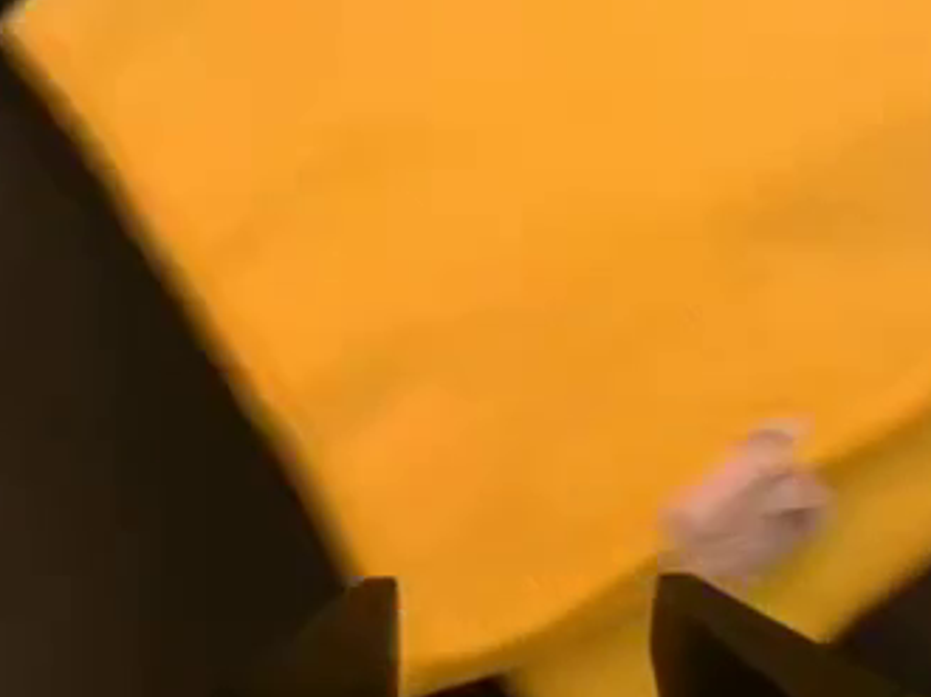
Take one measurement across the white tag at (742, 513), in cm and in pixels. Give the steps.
Actual size ≈ 1.6 cm
Opposite edges: (709, 475), (783, 560)
Size in the image = √((783 - 709)² + (560 - 475)²) = 113 px
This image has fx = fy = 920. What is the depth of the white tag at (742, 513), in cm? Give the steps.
Distance from the camera = focal length × actual size / size in the image = 920 × 1.6 / 113 = 13.0 cm
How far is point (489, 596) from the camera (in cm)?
14.2
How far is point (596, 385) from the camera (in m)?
0.145
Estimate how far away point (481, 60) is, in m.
0.161
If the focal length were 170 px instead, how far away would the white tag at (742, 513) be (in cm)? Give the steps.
Distance from the camera = focal length × actual size / size in the image = 170 × 1.6 / 113 = 2.4 cm
